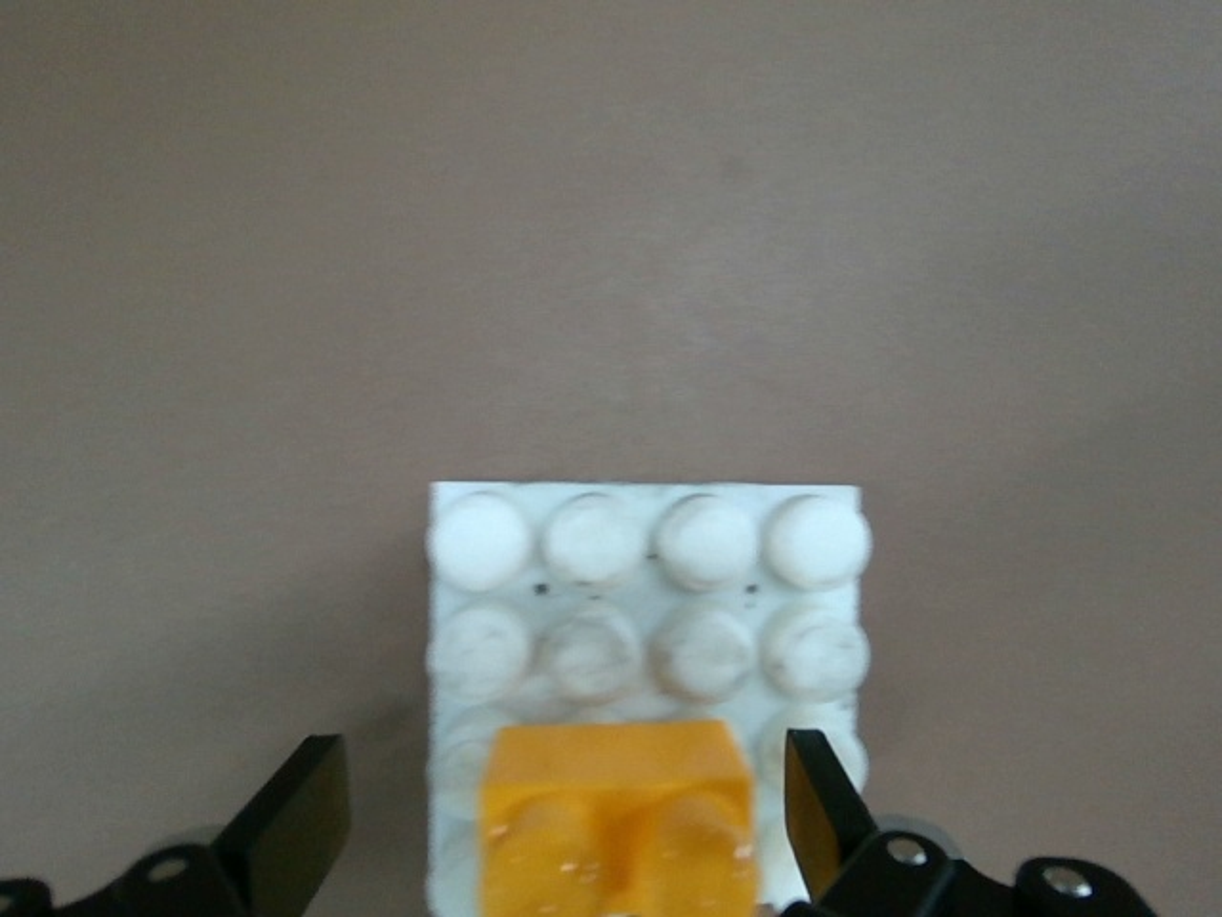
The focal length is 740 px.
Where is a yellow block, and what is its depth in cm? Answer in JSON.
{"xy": [611, 828], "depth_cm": 16.5}
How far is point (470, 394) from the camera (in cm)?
22.4
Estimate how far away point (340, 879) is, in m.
0.22
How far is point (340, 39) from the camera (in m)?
0.22
